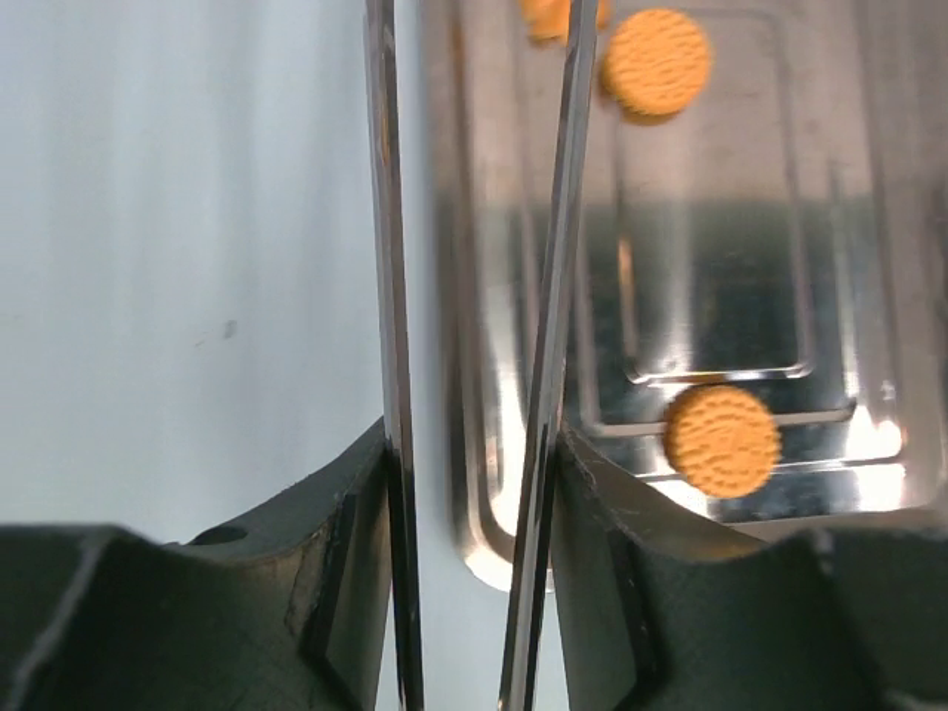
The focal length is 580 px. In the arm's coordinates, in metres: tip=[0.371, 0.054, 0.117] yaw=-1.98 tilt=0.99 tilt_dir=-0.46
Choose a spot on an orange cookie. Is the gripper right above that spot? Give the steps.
Orange cookie: pixel (722, 437)
Where the gripper would land: (459, 426)
Error right in the image ≈ 0.114 m
Error up in the image ≈ -0.006 m
Image right, in the arm's axes = (cos(yaw), sin(yaw)) = (cos(-1.98), sin(-1.98)) = (-0.398, -0.917)
Image up, in the arm's axes = (-sin(yaw), cos(yaw)) = (0.917, -0.398)
Move = error right × image right + error up × image up = 0.114 × (-0.398, -0.917) + (-0.006) × (0.917, -0.398) = (-0.051, -0.102) m
Goal = tip + move = (0.371, 0.054) + (-0.051, -0.102) = (0.320, -0.048) m
Distance to move = √((-0.051)² + (-0.102)²) = 0.114 m
Lined up (within 0.02 m)? 0.114 ≥ 0.02, so no
